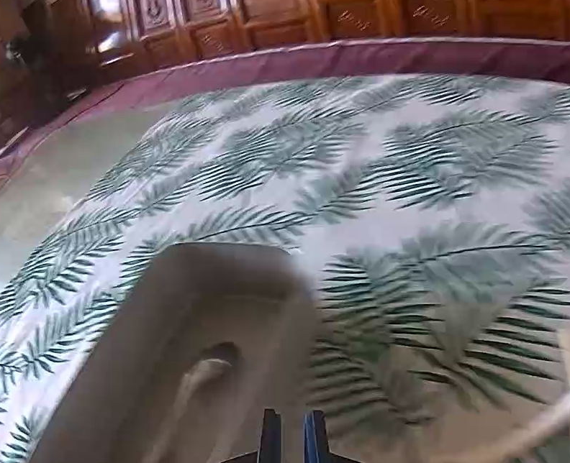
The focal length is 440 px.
Pixel [137, 91] — depth, in metres? Roughly 1.37 metres.
What is the distance between the camera and pixel [568, 433], in metres? Roughly 0.19 metres.
How much more distant from the viewpoint is pixel [164, 35] than pixel [150, 98], in metres? Roughly 0.22 metres.
Straight-line distance, pixel [70, 62] to pixel [142, 446], in metres? Roughly 1.95 metres.
Which is the closer of the two, pixel [338, 395] or pixel [70, 62]? Pixel [338, 395].
dist pixel [338, 395] to pixel [164, 35], in metres? Roughly 1.54 metres.
what is distance of pixel [142, 446] to the camera
I need it in metres. Roughly 0.25 metres.
